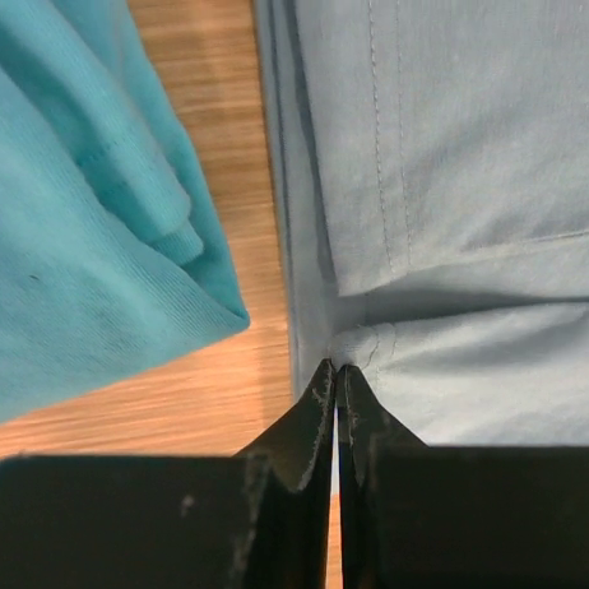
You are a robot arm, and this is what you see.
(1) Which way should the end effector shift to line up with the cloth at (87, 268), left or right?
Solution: Left, I think.
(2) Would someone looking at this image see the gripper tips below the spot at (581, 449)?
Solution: No.
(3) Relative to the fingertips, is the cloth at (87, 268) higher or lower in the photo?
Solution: In the photo, the cloth at (87, 268) appears higher than the fingertips.
